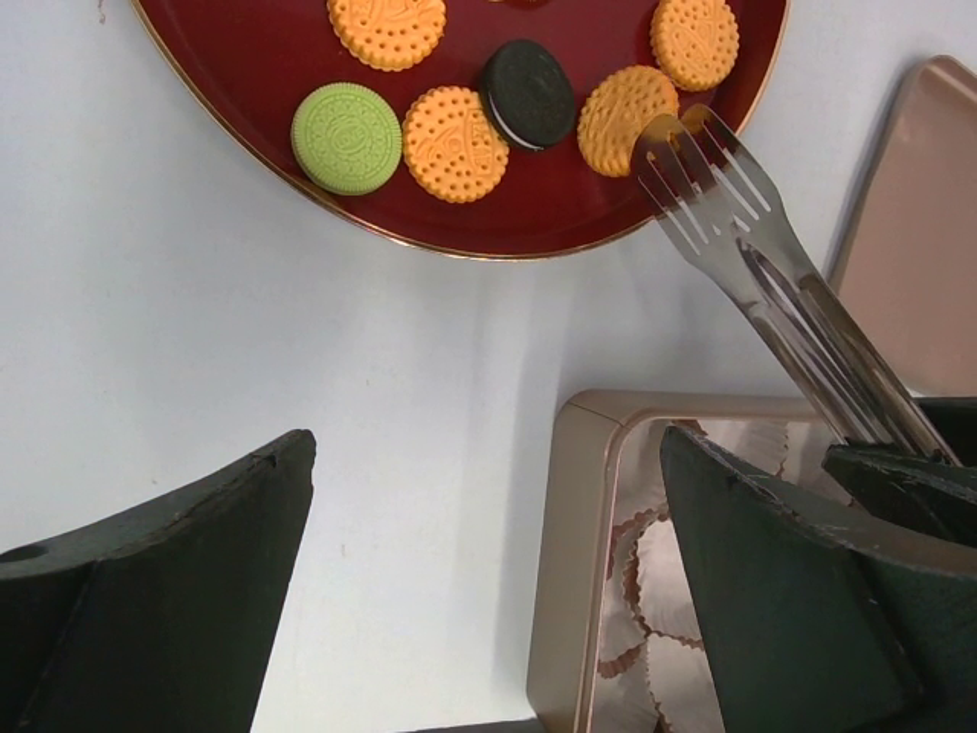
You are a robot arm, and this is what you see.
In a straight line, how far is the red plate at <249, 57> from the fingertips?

Around 19.0cm.

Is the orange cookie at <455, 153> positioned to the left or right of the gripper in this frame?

Left.

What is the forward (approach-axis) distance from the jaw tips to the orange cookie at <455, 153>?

Around 15.2cm.

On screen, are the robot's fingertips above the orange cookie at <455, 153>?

No.

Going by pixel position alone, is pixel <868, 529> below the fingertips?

Yes.

